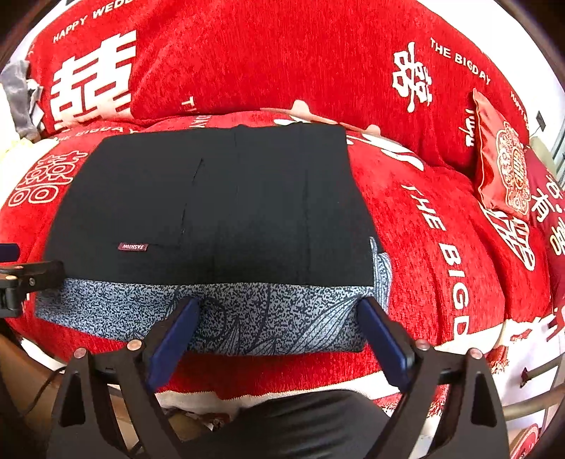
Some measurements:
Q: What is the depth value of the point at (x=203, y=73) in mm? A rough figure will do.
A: The camera sees the point at (x=203, y=73) at a depth of 357 mm.
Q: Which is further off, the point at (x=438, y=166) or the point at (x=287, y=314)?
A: Comparing the point at (x=287, y=314) and the point at (x=438, y=166), the more distant object is the point at (x=438, y=166).
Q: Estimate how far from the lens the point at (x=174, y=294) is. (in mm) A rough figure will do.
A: The point at (x=174, y=294) is at a depth of 114 mm.
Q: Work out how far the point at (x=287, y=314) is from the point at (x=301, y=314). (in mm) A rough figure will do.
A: A straight line from the point at (x=287, y=314) to the point at (x=301, y=314) would be 8 mm long.
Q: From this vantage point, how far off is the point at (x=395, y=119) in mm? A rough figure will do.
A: Looking through the camera, the point at (x=395, y=119) is about 415 mm away.
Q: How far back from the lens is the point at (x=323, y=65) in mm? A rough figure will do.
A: In camera coordinates, the point at (x=323, y=65) has a depth of 346 mm.
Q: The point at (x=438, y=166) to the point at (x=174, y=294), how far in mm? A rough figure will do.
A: The vector from the point at (x=438, y=166) to the point at (x=174, y=294) has a length of 669 mm.
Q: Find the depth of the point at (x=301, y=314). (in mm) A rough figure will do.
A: The point at (x=301, y=314) appears at a camera distance of 116 mm.
